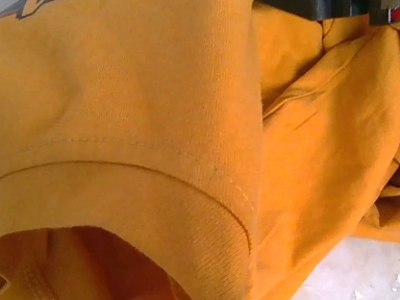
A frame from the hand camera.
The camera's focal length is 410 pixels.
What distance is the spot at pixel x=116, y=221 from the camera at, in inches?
3.3 in

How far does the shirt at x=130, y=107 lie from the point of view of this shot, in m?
0.097 m

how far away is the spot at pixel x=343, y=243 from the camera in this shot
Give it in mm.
286 mm

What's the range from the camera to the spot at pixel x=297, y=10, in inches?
6.9 in

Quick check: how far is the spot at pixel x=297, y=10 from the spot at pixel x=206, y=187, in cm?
12.4 cm

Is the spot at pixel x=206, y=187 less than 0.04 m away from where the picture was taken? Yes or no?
no

